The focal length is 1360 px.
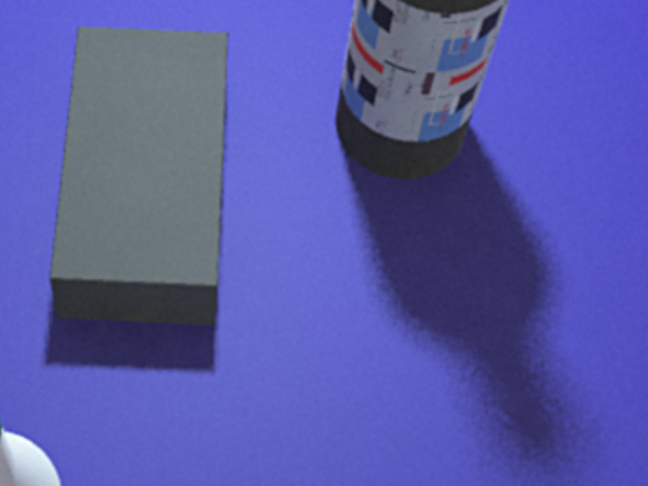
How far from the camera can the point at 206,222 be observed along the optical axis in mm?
708

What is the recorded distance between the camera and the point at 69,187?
710 mm

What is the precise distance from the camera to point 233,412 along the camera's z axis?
0.71 meters

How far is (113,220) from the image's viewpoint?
70.3cm

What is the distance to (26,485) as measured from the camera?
0.51 meters

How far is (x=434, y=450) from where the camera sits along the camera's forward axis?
0.71 m

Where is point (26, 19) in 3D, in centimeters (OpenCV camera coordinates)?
(-18.2, -13.7, 81.9)

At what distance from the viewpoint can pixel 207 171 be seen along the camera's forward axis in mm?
723

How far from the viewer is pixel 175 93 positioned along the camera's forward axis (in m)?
0.74

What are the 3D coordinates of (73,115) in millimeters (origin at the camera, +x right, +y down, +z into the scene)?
(-136, -70, 733)

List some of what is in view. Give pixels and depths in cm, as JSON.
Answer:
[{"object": "box", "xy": [142, 178], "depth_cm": 71.7}]
